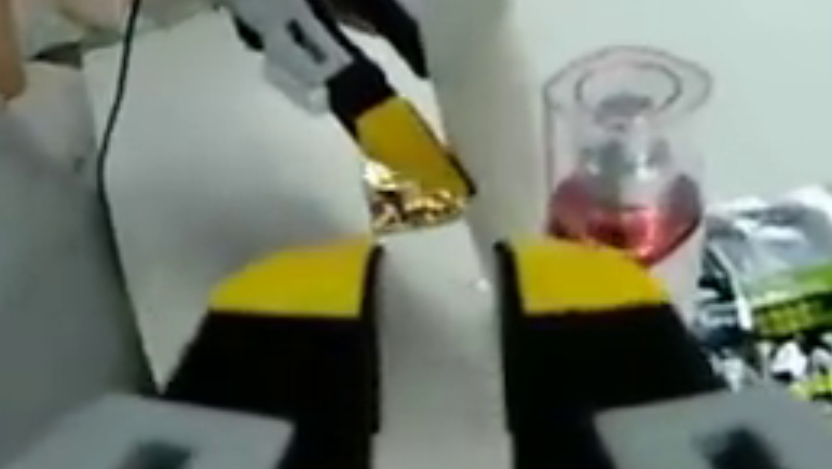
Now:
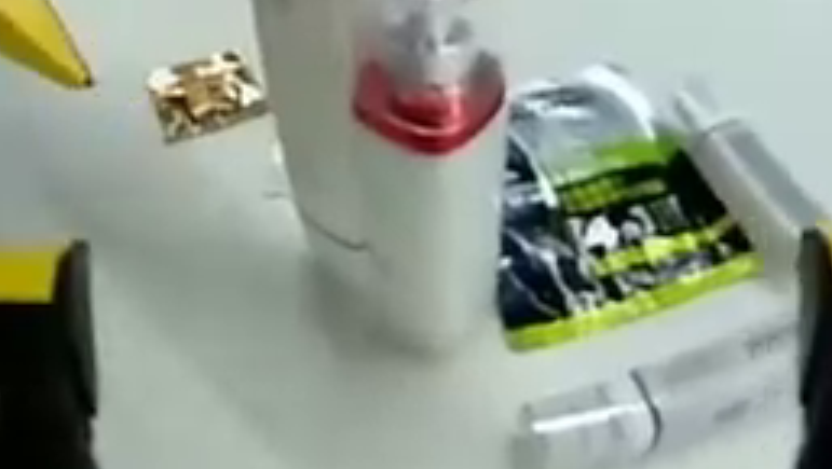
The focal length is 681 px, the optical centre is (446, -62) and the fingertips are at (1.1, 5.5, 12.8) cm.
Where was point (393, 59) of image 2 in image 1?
[591, 180]
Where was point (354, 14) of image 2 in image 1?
[556, 134]
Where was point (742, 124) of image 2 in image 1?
out of view
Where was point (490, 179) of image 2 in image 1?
[683, 298]
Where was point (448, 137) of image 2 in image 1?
[640, 257]
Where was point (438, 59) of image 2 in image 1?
[636, 182]
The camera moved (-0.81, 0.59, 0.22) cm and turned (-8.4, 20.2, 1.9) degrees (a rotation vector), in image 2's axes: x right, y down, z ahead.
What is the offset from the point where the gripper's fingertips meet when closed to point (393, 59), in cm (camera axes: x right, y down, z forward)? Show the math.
Same point in image 1: (591, 180)
Lens distortion: too large to triangulate
Depth: about 17.9 cm
Right of the camera = (x - centre x) * depth / focal length = (393 - 446) * 17.9 / 681 = -1.4 cm
Down from the camera = (y - centre y) * depth / focal length = (59 - (-62)) * 17.9 / 681 = 3.2 cm
From the fingertips = (right, down, depth) - fingertips = (-1.4, 3.2, 17.9) - (1.1, 5.5, 12.8) = (-2.5, -2.3, 5.1) cm
Is that point where the fingertips would close? no
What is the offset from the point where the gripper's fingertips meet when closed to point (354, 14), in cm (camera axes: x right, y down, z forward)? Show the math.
Same point in image 1: (556, 134)
Lens distortion: too large to triangulate
Depth: about 18.8 cm
Right of the camera = (x - centre x) * depth / focal length = (354 - 446) * 18.8 / 681 = -2.5 cm
Down from the camera = (y - centre y) * depth / focal length = (14 - (-62)) * 18.8 / 681 = 2.1 cm
From the fingertips = (right, down, depth) - fingertips = (-2.5, 2.1, 18.8) - (1.1, 5.5, 12.8) = (-3.6, -3.4, 6.0) cm
Is that point where the fingertips would close? no
